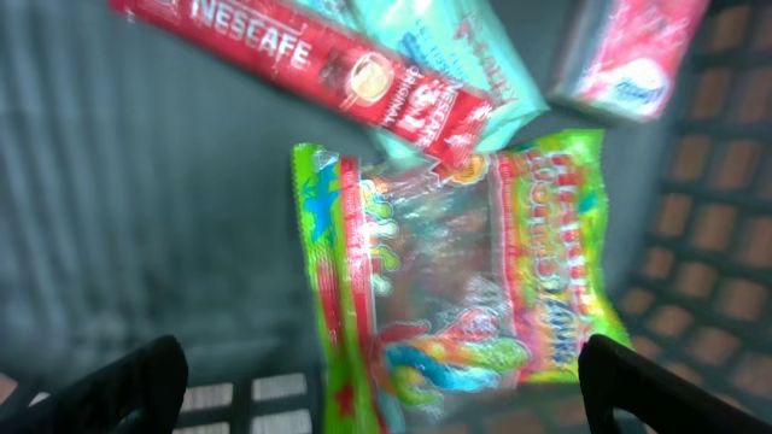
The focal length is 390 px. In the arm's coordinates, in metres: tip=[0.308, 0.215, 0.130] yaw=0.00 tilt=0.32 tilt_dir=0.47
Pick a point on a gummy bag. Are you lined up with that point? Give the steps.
Gummy bag: pixel (475, 308)
Spot straight below the gripper: (333, 243)
Gap right in the picture ≈ 0.063 m
Gap up in the picture ≈ -0.034 m
Picture right, in the arm's axes = (cos(yaw), sin(yaw)) = (cos(0.00), sin(0.00)) = (1.000, 0.000)
Picture up, in the arm's axes = (-sin(yaw), cos(yaw)) = (0.000, 1.000)
Move = gap right * picture right + gap up * picture up = 0.063 * (1.000, 0.000) + (-0.034) * (0.000, 1.000) = (0.063, -0.034) m
Goal = tip + move = (0.308, 0.215) + (0.063, -0.034) = (0.371, 0.181) m
Length of the move = sqrt(0.063^2 + (-0.034)^2) = 0.072 m
Lined up (within 0.02 m)? 0.072 >= 0.02, so no
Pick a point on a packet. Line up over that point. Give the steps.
Packet: pixel (631, 34)
Spot straight below the gripper: (333, 243)
Gap right in the picture ≈ 0.146 m
Gap up in the picture ≈ 0.089 m
Picture right, in the arm's axes = (cos(yaw), sin(yaw)) = (cos(0.00), sin(0.00)) = (1.000, 0.000)
Picture up, in the arm's axes = (-sin(yaw), cos(yaw)) = (0.000, 1.000)
Move = gap right * picture right + gap up * picture up = 0.146 * (1.000, 0.000) + 0.089 * (0.000, 1.000) = (0.146, 0.089) m
Goal = tip + move = (0.308, 0.215) + (0.146, 0.089) = (0.454, 0.304) m
Length of the move = sqrt(0.146^2 + 0.089^2) = 0.171 m
Lined up already (within 0.02 m)? 0.171 >= 0.02, so no
